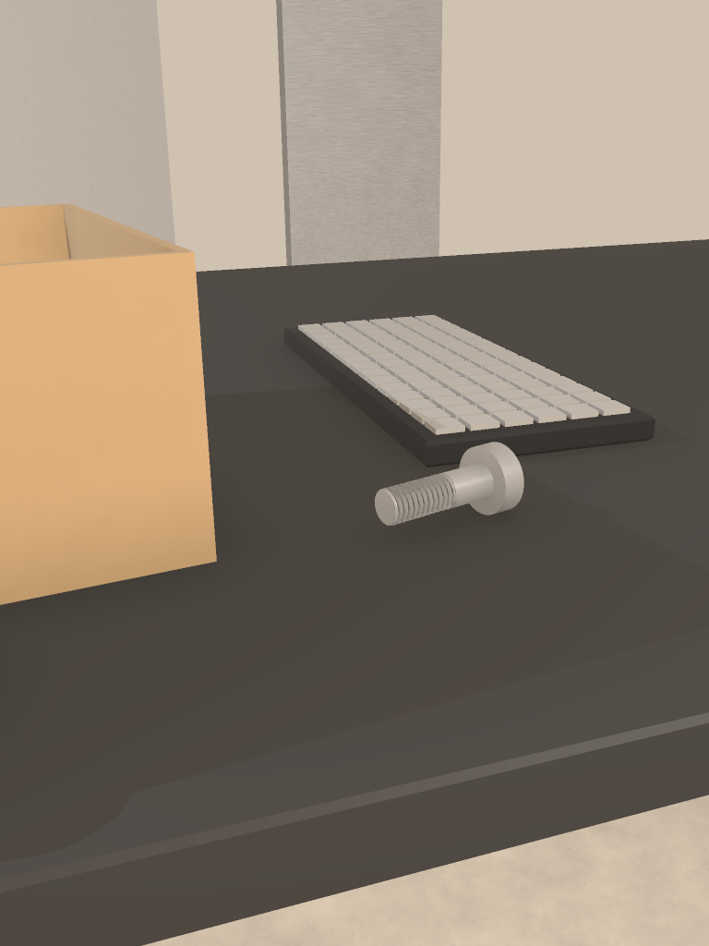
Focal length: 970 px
Operator: For this image, is the bolt seen at (x=472, y=483) less than 19 cm away from the camera?
Robot: no
Operator: Which is nearer to us in this shot, the point at (x=330, y=649) or the keyboard seen at (x=460, y=390)?
Robot: the point at (x=330, y=649)
Operator: At what distance from the camera does the point at (x=483, y=437) appear (centimeters)?
Robot: 48.3 cm
Operator: Depth order question: does the point at (x=157, y=433) come after the point at (x=228, y=807) going away from the camera?
Robot: yes
Operator: Report the depth value at the point at (x=219, y=515). Use centimeters.
Robot: 42.7 cm
